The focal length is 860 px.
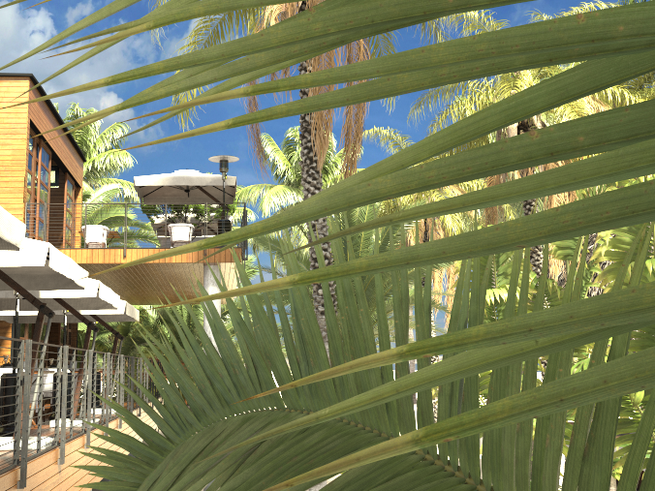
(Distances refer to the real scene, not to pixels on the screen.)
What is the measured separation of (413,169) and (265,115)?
0.05 m

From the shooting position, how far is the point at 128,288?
2356cm

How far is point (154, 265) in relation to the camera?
18677 millimetres

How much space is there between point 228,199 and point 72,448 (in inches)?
529

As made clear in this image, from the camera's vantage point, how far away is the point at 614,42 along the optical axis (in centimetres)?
24

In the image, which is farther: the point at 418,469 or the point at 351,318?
the point at 351,318

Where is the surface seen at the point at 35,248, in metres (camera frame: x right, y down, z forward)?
(-2.63, 0.03, 7.61)

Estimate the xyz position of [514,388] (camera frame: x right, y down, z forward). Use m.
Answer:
(0.19, 0.14, 0.89)

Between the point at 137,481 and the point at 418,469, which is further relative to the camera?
the point at 137,481

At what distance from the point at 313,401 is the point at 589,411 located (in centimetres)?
44

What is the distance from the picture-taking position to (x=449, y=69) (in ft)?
0.85

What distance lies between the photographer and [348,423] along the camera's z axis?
1.11 metres

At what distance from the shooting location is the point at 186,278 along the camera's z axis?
70.6 ft

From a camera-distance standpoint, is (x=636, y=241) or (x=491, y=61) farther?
(x=636, y=241)

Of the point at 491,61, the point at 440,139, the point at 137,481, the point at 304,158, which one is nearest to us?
the point at 491,61

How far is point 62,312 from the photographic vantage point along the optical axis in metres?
13.5

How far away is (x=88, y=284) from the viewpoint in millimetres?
10934

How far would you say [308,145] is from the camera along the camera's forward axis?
1559cm

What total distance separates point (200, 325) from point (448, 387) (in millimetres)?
618

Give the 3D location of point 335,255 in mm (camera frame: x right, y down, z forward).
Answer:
(11, 13, 1204)

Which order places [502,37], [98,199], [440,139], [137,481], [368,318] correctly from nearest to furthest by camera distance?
[502,37]
[440,139]
[368,318]
[137,481]
[98,199]

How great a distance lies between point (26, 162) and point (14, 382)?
9.17 metres

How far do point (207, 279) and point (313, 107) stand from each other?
18.7 m
